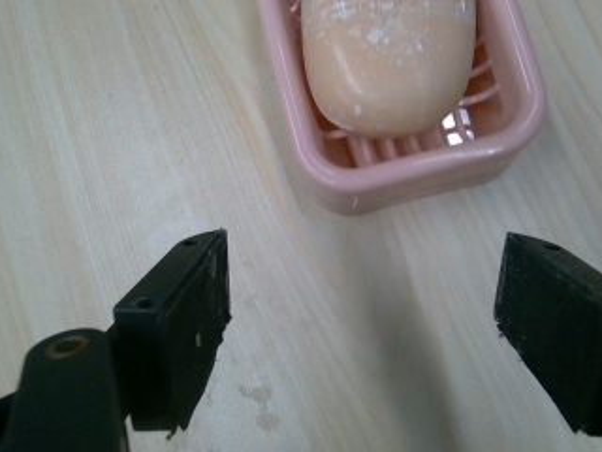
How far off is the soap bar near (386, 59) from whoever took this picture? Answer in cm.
About 12.3 centimetres from the camera.
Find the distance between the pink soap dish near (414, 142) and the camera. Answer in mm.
About 141 millimetres.
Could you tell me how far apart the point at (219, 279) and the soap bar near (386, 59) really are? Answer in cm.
Around 8.2 centimetres.
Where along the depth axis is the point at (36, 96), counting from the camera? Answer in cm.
That's 18.7 centimetres.
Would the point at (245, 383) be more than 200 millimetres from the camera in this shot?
no
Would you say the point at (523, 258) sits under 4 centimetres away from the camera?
no
